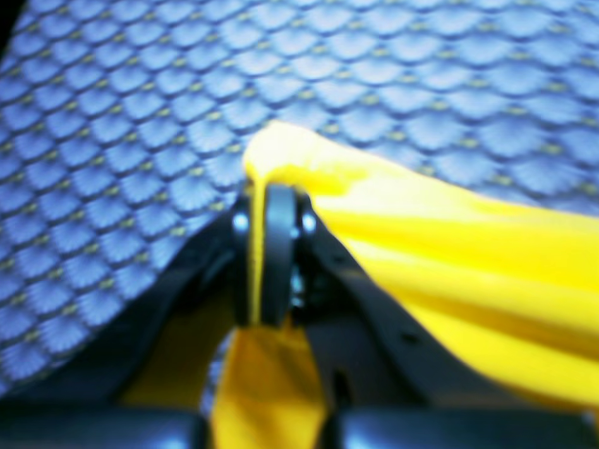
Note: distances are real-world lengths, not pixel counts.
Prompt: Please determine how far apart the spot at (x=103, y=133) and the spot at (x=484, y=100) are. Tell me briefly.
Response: Close to 24.1 centimetres.

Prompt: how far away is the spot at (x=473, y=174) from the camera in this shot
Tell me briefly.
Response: Looks like 19.4 centimetres.

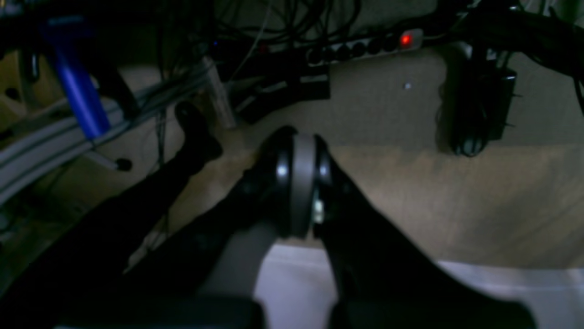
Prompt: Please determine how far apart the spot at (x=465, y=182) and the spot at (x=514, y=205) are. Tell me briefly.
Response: Close to 18.7 centimetres.

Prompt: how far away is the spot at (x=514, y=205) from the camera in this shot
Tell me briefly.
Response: Looks like 80.4 centimetres.

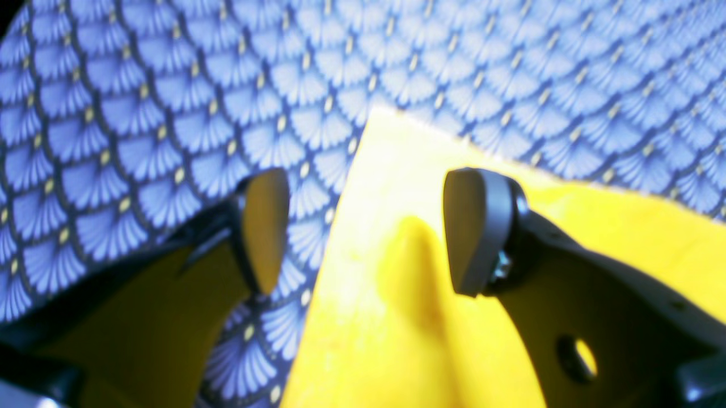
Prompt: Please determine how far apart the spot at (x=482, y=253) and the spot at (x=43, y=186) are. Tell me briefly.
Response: Close to 20.1 centimetres.

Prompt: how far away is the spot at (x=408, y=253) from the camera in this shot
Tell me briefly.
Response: Looks like 14.5 centimetres.

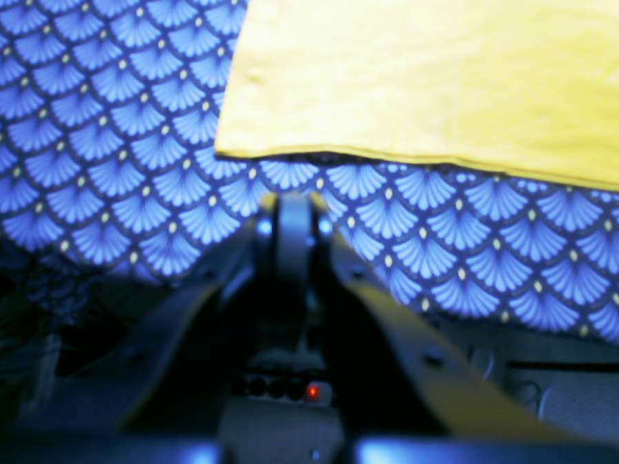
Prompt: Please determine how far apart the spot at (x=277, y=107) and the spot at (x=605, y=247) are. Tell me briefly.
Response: Close to 20.1 centimetres.

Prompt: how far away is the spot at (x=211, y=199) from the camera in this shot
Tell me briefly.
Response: Looks like 21.1 centimetres.

